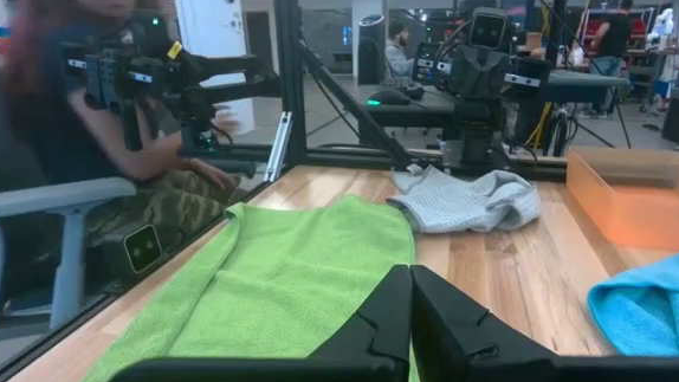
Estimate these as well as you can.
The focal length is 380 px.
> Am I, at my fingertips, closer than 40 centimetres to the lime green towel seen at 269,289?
Yes
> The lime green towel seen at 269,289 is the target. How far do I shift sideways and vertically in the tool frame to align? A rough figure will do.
12 centimetres left, 16 centimetres down
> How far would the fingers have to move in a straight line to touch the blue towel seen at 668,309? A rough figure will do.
36 centimetres
